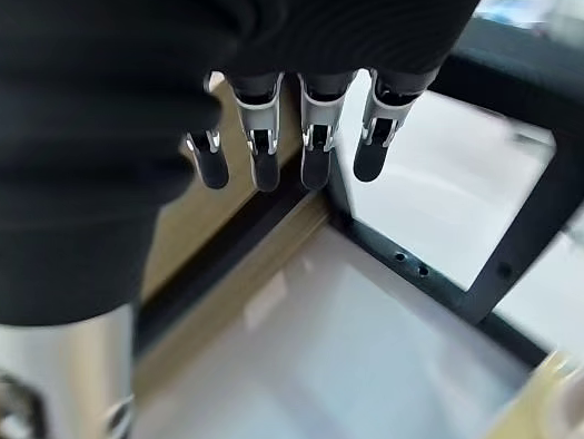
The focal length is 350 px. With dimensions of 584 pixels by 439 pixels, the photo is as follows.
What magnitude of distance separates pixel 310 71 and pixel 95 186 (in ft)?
0.17

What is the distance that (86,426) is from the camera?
2.83 inches

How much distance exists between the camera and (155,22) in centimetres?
4.7

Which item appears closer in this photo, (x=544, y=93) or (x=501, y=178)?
(x=544, y=93)

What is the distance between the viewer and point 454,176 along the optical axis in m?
0.37

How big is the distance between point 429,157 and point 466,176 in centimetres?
4.2

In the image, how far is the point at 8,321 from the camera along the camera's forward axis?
0.199ft

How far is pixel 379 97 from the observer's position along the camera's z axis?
5.22 inches

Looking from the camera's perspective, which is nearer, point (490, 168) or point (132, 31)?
point (132, 31)

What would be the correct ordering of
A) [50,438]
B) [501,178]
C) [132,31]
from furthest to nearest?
[501,178], [50,438], [132,31]

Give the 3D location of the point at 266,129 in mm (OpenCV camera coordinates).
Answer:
(-12, -41, 165)

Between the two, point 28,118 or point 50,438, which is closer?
point 28,118

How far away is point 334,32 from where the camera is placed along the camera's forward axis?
0.07 metres

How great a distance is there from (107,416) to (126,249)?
42 mm

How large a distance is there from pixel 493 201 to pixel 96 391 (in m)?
0.38

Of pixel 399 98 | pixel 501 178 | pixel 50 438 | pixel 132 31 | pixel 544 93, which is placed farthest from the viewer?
pixel 501 178

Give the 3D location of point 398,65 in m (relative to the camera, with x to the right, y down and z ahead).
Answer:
(0.023, -0.034, 0.080)

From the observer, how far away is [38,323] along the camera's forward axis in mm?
61

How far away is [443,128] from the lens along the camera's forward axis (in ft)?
1.13

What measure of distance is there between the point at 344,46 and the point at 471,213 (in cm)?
37.7

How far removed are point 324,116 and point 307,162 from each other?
3.7cm

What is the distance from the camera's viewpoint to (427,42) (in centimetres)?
7.5

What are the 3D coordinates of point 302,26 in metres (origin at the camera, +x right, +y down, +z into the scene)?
(0.002, -0.034, 0.065)
